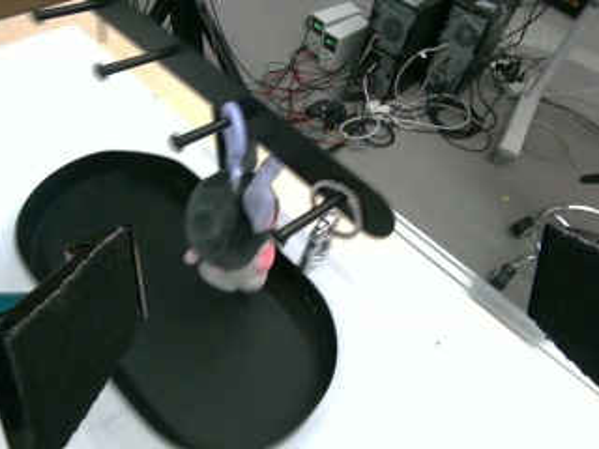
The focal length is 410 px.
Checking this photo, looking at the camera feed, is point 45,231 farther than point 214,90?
Yes

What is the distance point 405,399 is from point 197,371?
0.516ft

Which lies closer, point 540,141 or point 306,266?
point 306,266

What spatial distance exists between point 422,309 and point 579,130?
1684 mm

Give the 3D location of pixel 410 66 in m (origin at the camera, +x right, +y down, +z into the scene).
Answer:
(0.411, -0.585, 1.508)

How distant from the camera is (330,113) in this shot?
1472 millimetres

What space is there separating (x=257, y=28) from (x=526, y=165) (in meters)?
1.243

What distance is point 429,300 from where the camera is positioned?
38.3 cm

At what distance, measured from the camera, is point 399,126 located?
1.499 m

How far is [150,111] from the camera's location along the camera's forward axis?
45.0cm

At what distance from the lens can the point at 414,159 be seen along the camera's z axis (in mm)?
1421

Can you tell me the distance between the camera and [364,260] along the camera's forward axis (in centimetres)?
39.1

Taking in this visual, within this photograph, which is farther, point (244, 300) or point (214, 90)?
point (244, 300)

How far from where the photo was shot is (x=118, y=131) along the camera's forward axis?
0.426 m

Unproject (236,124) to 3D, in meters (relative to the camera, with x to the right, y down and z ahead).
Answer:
(-0.029, -0.046, 0.187)

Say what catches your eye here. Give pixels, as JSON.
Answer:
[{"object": "metal ring", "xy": [336, 206]}]

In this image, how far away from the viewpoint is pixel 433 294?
38.7 centimetres

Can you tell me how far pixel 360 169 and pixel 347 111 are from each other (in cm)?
27.1
